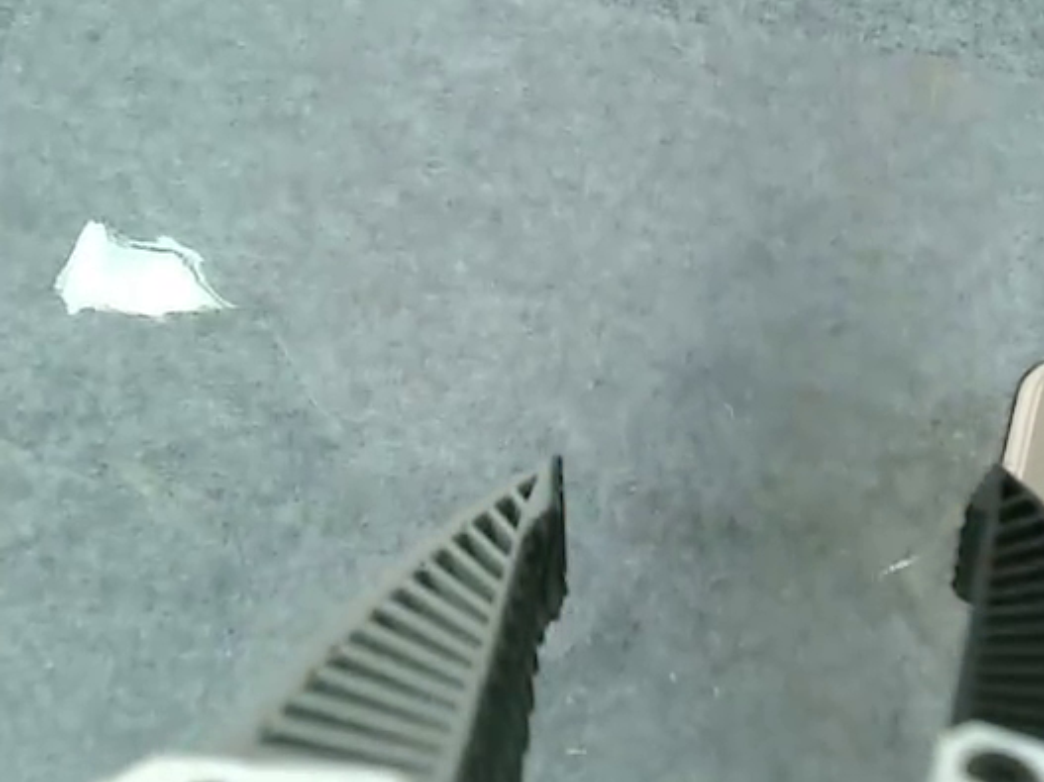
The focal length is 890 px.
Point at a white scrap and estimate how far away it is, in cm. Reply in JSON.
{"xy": [129, 272], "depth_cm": 26.7}
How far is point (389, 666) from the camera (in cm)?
8.8
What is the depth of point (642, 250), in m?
0.292
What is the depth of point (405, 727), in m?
0.081
